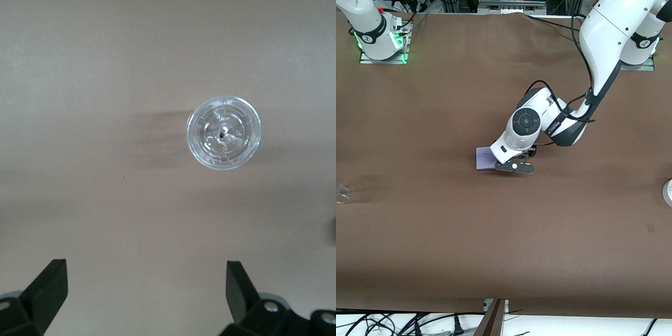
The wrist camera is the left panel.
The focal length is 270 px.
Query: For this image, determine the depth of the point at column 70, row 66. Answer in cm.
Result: ~46 centimetres
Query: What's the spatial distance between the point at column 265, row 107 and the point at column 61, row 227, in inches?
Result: ~18 inches
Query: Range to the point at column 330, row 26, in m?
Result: ~0.46 metres
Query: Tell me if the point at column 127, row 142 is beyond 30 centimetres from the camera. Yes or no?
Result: yes
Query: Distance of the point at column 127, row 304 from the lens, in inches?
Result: ~23 inches
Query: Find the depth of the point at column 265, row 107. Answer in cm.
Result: ~49 centimetres
